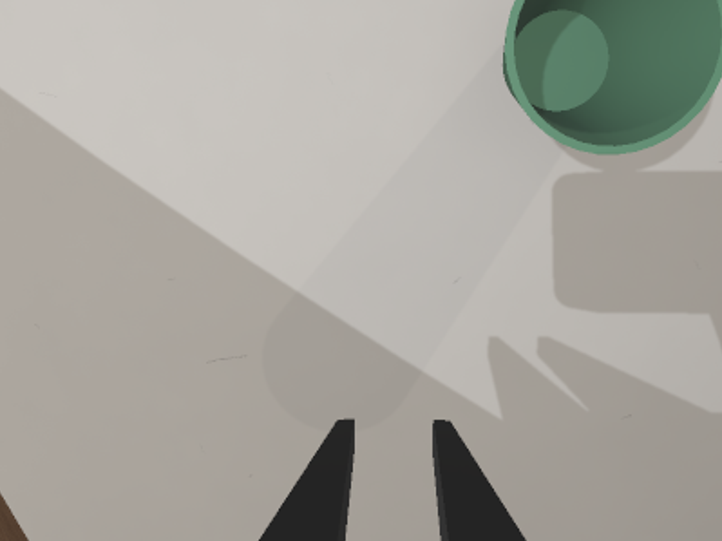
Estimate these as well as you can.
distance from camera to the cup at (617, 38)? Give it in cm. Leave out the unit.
26.1
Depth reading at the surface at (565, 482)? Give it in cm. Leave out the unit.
33.9
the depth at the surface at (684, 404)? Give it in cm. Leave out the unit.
32.1
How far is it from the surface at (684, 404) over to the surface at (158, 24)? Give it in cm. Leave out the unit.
33.4
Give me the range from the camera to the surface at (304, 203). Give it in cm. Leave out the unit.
31.1
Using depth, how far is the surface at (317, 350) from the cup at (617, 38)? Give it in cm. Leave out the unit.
21.4
